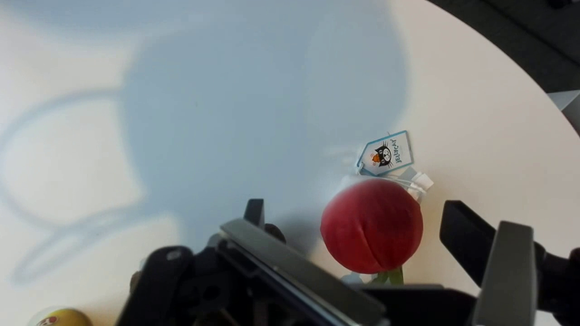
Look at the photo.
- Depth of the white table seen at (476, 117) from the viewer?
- 28.9 cm.
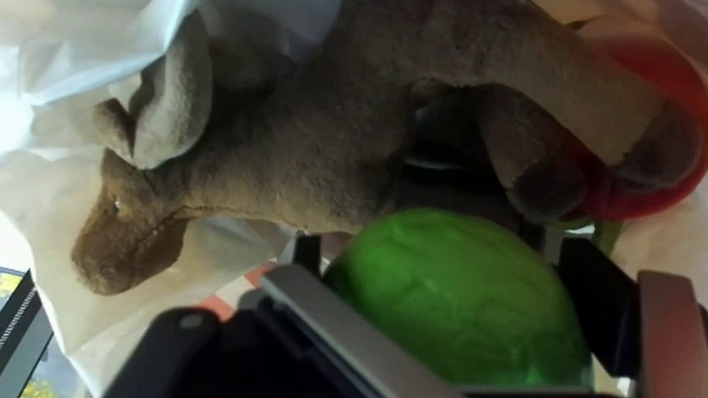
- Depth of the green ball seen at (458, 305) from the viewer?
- 12.7 cm.
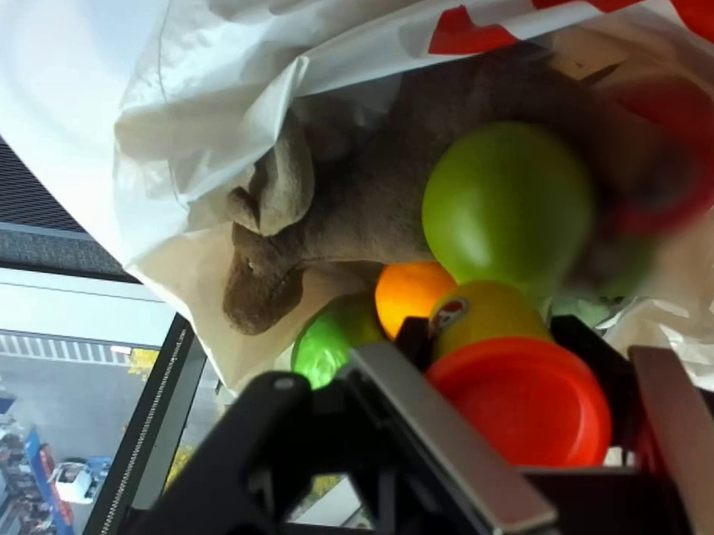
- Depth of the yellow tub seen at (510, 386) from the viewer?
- 12.1 cm.
